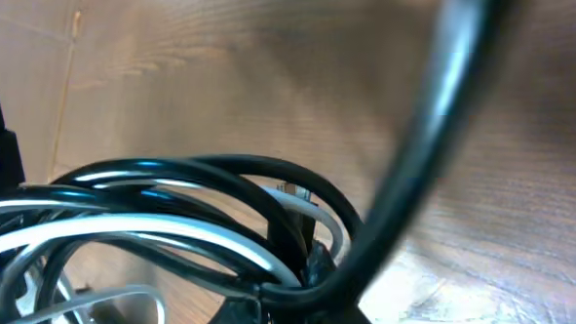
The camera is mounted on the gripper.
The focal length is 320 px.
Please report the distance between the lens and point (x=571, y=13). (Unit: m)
Around 0.168m
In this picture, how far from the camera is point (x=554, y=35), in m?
Around 0.171m
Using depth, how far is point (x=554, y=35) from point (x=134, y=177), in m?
Around 0.214m
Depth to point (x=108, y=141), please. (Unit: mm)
Around 566mm
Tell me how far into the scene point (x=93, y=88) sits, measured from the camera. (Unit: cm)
Around 66.0cm
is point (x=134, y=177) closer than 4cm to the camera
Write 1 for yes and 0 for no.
0
